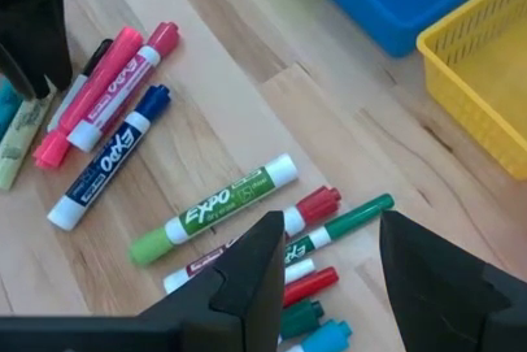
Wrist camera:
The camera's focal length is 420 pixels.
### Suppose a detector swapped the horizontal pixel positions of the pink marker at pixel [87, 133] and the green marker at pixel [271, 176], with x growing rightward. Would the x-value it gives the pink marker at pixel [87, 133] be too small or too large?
Too large

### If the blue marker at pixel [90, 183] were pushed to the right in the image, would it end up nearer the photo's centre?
Yes

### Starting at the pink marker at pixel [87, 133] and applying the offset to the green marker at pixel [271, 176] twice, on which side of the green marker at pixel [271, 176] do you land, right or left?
Right

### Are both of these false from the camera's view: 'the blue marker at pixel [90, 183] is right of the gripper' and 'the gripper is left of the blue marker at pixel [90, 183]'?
Yes

